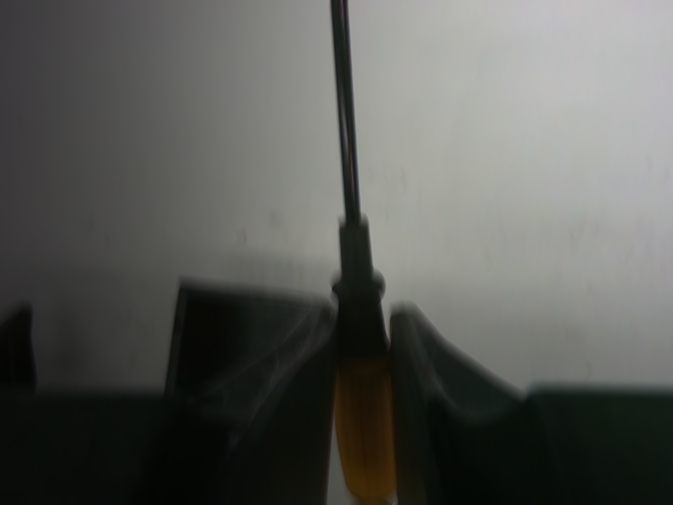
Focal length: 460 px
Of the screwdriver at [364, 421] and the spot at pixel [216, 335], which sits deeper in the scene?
The spot at pixel [216, 335]
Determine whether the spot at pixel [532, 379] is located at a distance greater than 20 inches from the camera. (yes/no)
No
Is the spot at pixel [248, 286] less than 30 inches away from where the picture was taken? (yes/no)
Yes
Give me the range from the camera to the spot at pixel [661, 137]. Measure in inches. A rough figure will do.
16 inches
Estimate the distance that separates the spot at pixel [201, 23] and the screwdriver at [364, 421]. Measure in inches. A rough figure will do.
18 inches
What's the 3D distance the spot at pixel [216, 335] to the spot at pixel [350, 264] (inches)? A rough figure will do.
13 inches
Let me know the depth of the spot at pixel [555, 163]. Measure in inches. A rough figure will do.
16 inches
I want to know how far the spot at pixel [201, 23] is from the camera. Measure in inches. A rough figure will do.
19 inches
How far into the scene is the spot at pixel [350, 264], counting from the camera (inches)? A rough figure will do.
5 inches
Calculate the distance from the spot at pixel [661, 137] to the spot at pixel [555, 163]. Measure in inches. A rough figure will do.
4 inches
